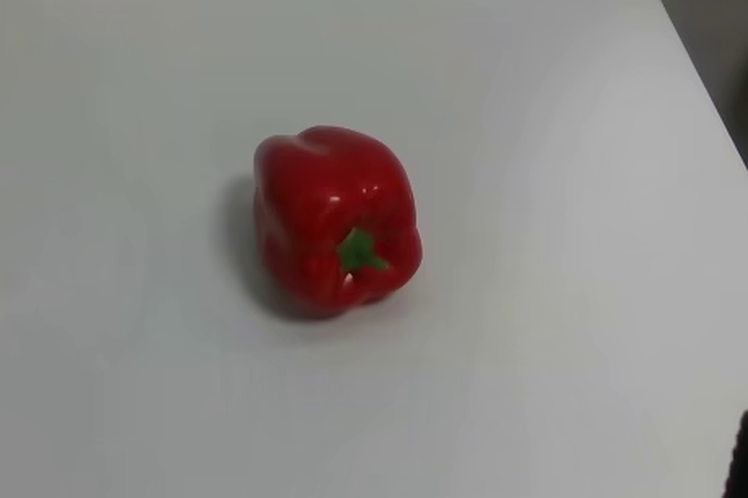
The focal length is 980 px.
I'm about to grab the pepper seen at x=337, y=218. How wide is it, in inches?
roughly 3 inches
Along the viewing direction, how far away is the pepper seen at x=337, y=218, in inches?
roughly 17 inches
